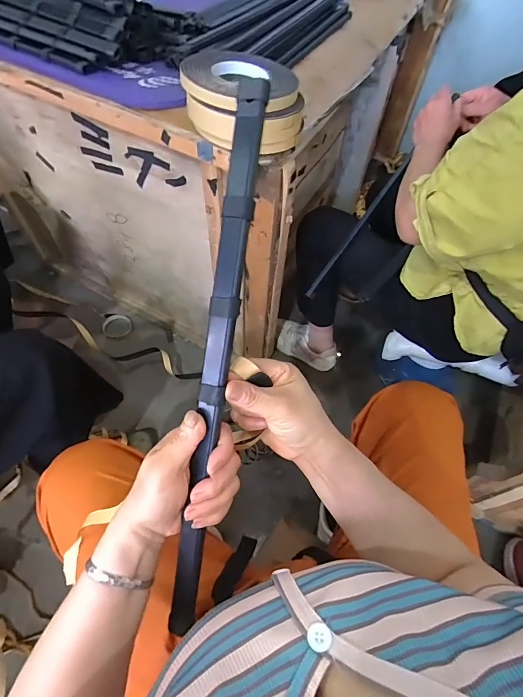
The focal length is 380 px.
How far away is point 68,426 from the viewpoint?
0.66 m

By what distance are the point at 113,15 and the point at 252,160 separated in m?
0.52

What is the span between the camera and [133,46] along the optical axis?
1.993 feet

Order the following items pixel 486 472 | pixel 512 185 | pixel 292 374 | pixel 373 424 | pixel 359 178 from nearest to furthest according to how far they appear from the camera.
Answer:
pixel 292 374, pixel 512 185, pixel 373 424, pixel 486 472, pixel 359 178

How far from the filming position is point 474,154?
1.567 ft

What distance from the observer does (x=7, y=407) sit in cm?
53.9

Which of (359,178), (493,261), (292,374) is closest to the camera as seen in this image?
(292,374)

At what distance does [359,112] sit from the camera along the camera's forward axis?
1.01 metres

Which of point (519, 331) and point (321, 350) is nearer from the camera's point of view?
point (519, 331)

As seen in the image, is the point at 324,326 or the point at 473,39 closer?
the point at 324,326

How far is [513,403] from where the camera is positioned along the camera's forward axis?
3.168 ft

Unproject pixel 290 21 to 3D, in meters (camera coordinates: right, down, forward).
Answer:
(0.056, -0.632, 0.720)

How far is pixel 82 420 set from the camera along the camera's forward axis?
2.368 ft

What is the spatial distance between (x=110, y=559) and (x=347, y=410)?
0.89 m

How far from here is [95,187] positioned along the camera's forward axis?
31.09 inches

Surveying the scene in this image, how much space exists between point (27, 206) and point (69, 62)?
55.0 centimetres

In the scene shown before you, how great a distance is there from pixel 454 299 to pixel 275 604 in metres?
0.55

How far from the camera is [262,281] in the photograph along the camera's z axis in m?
0.77

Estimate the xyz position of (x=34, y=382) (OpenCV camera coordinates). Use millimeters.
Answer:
(-330, 49, 550)

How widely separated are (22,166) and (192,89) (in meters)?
0.61

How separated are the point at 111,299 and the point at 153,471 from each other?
99.4 centimetres

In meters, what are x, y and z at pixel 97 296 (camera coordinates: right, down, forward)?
(-0.511, -0.162, 1.177)

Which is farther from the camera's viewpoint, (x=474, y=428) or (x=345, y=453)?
(x=474, y=428)
